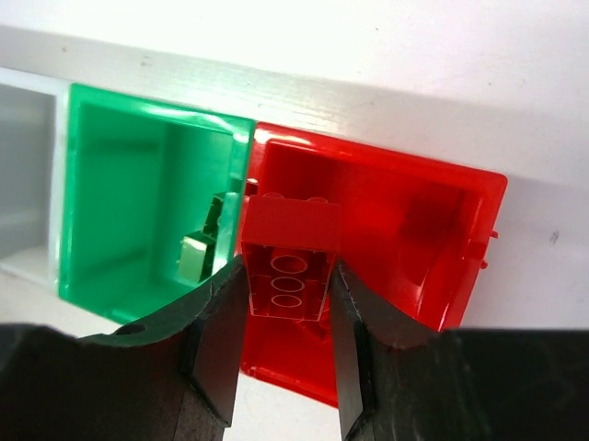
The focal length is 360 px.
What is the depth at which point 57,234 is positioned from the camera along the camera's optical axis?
0.769ft

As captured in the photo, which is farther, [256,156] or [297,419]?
[297,419]

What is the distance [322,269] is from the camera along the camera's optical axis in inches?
5.08

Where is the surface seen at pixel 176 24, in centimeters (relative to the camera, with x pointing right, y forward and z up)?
(-9.5, 27.0, 14.7)

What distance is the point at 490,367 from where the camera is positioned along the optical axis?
0.103 ft

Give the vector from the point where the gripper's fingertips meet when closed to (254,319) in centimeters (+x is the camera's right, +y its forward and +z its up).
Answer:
(-2.5, 8.4, -4.7)

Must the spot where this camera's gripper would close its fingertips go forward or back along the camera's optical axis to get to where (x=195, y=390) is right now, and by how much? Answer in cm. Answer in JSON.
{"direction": "back", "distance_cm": 7.4}

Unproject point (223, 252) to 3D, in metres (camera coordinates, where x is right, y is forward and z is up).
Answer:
(-0.043, 0.200, -0.018)

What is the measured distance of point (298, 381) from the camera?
239 millimetres

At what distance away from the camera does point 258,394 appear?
0.305 m

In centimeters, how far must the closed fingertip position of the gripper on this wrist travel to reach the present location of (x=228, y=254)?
6.0

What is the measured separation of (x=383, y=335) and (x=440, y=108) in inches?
7.75

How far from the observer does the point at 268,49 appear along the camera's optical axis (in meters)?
0.253

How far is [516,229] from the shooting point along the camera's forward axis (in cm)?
22.6

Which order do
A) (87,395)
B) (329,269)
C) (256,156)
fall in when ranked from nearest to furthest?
(87,395) < (329,269) < (256,156)

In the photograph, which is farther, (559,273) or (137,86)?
(137,86)

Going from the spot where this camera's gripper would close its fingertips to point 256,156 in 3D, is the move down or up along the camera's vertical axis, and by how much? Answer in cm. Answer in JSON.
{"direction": "up", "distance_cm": 5.0}

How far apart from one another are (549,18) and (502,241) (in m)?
0.131

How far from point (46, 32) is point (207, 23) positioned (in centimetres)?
15.7

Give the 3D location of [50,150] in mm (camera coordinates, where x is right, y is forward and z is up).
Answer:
(-228, 324, 62)

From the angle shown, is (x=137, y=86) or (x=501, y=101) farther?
(x=137, y=86)

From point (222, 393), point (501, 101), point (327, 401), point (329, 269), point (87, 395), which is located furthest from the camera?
point (327, 401)

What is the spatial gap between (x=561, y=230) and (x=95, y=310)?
320mm

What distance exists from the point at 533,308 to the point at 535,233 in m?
0.049

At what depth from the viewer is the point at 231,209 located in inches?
7.64

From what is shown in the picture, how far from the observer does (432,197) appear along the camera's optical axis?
23.3 centimetres

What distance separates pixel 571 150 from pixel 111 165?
0.947 ft
